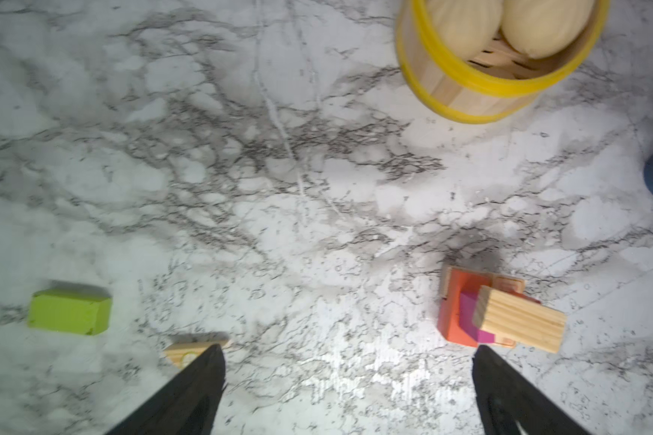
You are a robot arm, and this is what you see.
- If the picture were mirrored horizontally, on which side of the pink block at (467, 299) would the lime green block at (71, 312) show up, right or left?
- right
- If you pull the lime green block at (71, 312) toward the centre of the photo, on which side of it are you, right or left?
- right
